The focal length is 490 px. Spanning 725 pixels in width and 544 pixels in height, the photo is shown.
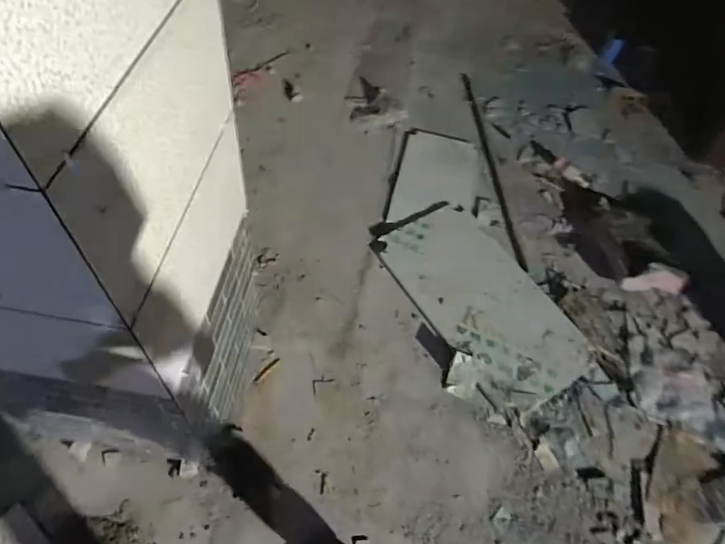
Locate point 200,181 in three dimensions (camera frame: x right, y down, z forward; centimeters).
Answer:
(-30.8, -17.1, 91.8)

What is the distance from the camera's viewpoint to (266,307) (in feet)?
5.72

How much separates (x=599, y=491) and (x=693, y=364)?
2.055ft

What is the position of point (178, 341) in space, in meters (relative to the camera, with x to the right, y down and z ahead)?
(-0.360, 0.136, 0.946)

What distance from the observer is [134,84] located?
614mm

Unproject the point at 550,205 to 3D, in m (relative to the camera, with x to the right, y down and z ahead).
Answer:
(0.849, -0.300, 2.197)

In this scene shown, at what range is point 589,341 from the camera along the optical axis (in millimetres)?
1807

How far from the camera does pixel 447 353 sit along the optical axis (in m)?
1.72

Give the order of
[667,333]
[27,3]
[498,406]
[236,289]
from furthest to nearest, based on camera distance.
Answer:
1. [667,333]
2. [498,406]
3. [236,289]
4. [27,3]

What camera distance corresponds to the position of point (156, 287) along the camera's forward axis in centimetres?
79.8

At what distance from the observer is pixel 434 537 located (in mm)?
1437

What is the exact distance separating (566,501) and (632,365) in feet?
1.93

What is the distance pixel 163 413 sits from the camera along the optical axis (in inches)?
44.16

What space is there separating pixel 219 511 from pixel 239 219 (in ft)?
2.85

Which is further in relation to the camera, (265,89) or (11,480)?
(265,89)

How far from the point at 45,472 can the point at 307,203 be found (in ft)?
4.22

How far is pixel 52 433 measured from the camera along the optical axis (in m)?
1.49

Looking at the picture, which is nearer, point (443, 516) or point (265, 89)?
point (443, 516)

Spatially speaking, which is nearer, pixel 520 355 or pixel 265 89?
pixel 520 355

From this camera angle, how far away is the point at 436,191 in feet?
7.00

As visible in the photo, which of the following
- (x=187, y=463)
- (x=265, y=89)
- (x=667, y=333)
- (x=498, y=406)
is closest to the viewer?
(x=187, y=463)

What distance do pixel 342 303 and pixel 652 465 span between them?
3.865ft

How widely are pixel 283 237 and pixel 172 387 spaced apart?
1148 millimetres
